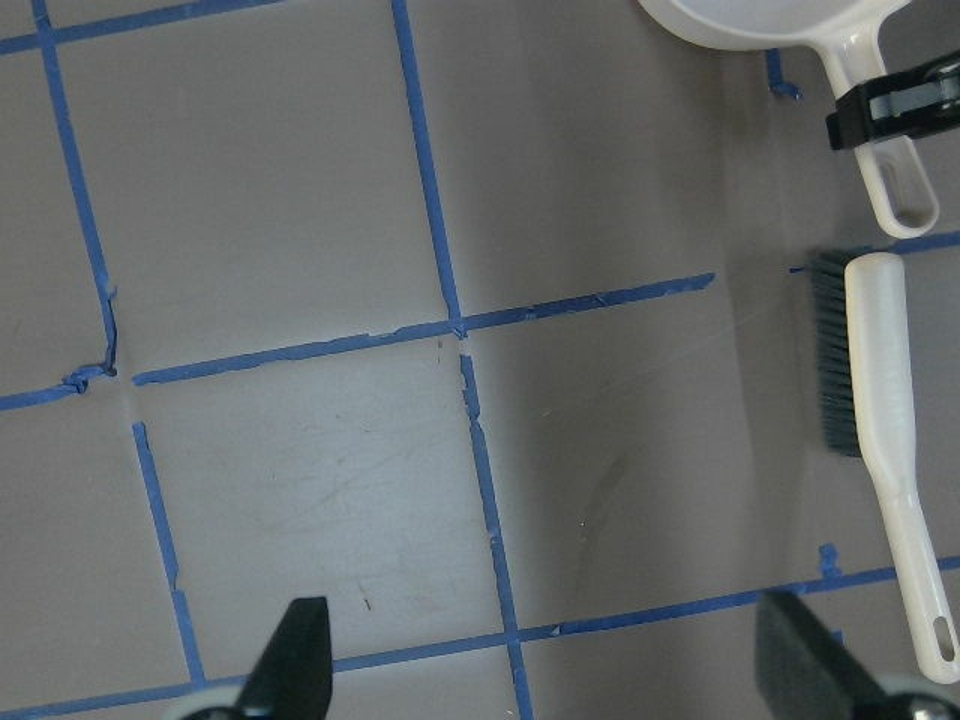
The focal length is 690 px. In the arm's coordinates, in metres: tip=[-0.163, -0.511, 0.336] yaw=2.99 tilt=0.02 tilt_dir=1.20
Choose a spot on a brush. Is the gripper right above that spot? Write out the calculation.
Brush: at (858, 288)
Going straight down, the gripper lands at: (503, 384)
Error right in the image ~ 0.228 m
Error up in the image ~ 0.067 m
Image right, in the arm's axes = (cos(yaw), sin(yaw)) = (cos(2.99), sin(2.99)) = (-0.989, 0.151)
Image up, in the arm's axes = (-sin(yaw), cos(yaw)) = (-0.151, -0.989)
Move = error right * image right + error up * image up = 0.228 * (-0.989, 0.151) + 0.067 * (-0.151, -0.989) = (-0.236, -0.032) m
Target = tip + move = (-0.163, -0.511) + (-0.236, -0.032) = (-0.399, -0.543) m
Length of the move = sqrt((-0.236)**2 + (-0.032)**2) = 0.238 m
Lined up (within 0.02 m)? 0.238 >= 0.02, so no
